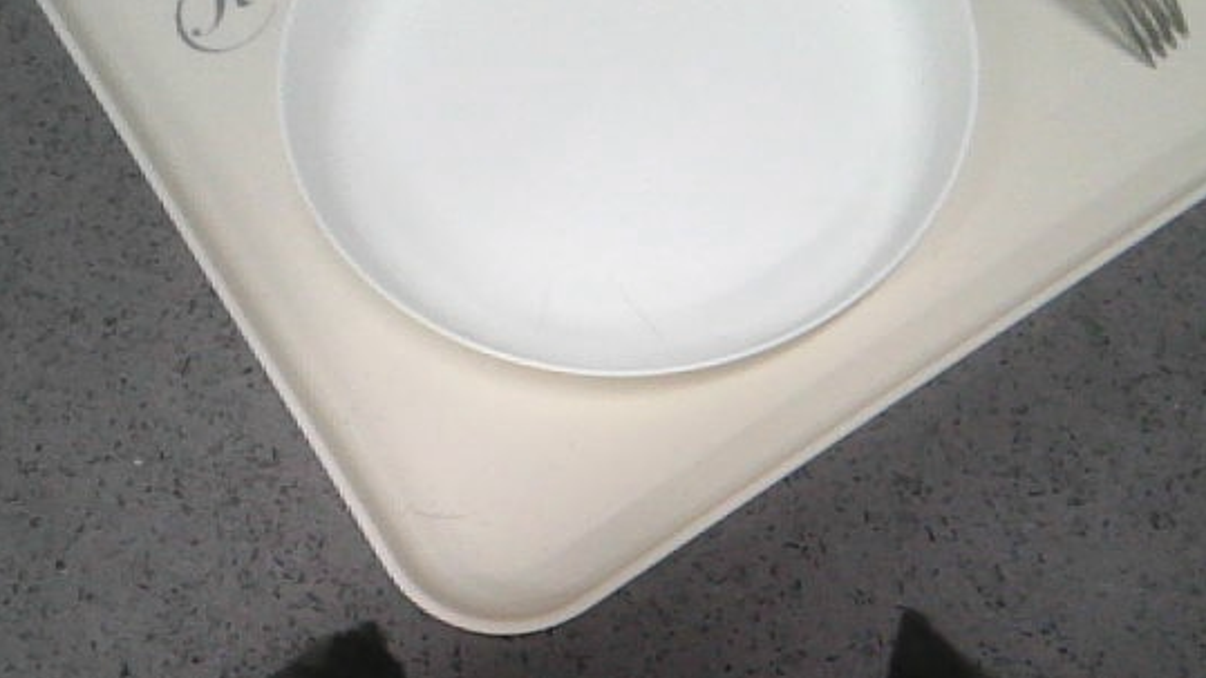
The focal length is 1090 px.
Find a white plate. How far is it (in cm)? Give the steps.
Location: (616, 177)
Edge pixels: (298, 176), (954, 176)
Apparent size = 954 - 298 = 656 px
True size: about 17.4 cm
Distance = focal length * true size / apparent size = 1090 * 17.4 / 656 = 28.9 cm
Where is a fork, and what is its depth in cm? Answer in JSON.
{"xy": [1153, 39], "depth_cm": 31.2}
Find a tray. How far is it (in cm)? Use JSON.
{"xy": [511, 491], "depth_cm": 27.8}
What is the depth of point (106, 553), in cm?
27.7
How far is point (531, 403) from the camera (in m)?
0.285
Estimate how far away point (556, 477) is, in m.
0.279
